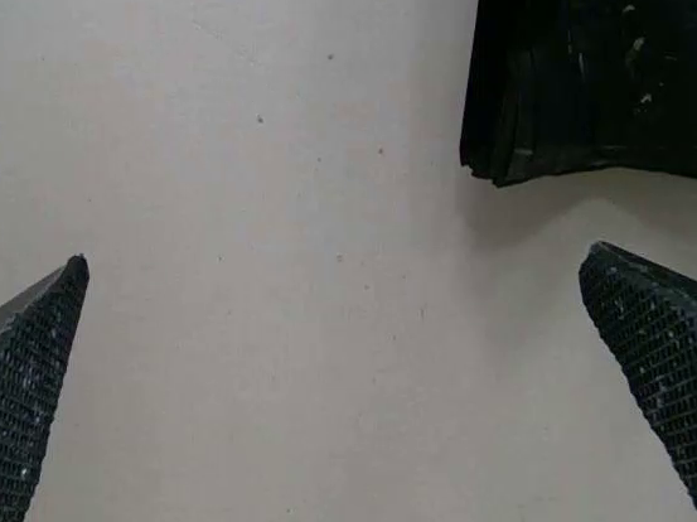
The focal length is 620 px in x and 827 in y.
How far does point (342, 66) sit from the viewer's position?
532 mm

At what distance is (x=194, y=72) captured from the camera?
1.733ft

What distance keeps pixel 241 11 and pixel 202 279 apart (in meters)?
0.189

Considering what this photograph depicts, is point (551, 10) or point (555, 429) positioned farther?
point (555, 429)

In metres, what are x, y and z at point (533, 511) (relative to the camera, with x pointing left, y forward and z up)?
(-0.180, 0.634, -0.184)

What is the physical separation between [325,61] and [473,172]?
0.473ft

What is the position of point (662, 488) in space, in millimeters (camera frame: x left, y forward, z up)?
(-299, 630, -163)

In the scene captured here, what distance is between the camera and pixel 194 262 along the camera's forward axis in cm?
56.8

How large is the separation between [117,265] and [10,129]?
0.446ft

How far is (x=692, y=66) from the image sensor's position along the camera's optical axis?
474mm

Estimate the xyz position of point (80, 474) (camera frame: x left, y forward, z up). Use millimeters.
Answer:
(273, 606, -163)

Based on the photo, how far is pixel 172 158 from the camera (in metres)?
0.545

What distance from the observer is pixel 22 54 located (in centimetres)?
51.8

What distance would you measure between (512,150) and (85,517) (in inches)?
19.44

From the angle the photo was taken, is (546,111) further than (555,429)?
No

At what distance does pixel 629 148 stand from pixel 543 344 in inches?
6.32

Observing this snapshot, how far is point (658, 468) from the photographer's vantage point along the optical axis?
0.625m

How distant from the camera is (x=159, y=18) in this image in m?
0.516

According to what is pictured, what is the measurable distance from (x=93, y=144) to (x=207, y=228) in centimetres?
11.9

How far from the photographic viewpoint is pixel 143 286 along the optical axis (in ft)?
1.873
